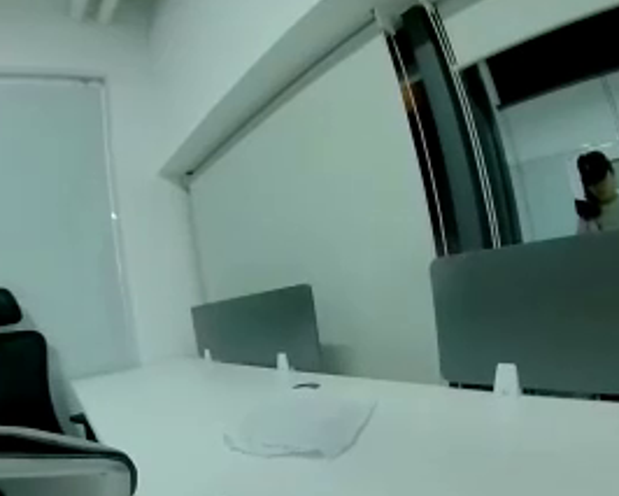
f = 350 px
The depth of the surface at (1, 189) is 1319 millimetres.
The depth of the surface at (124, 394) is 918 millimetres.
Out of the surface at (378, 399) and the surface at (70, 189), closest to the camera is the surface at (378, 399).
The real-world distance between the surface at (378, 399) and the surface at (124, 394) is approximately 767 millimetres.
